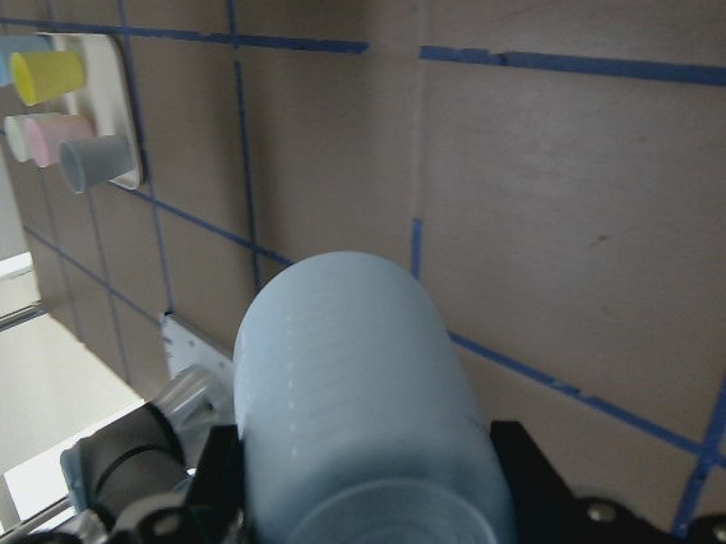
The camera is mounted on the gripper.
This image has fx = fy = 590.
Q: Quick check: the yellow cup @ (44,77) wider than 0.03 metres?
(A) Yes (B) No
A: A
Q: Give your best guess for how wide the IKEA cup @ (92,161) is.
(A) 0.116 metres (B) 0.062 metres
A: B
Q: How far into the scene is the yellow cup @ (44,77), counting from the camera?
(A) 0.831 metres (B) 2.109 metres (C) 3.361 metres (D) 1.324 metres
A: A
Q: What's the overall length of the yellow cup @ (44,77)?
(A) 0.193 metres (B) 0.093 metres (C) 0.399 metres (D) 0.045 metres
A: B
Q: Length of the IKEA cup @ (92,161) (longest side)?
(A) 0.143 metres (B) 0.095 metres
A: B
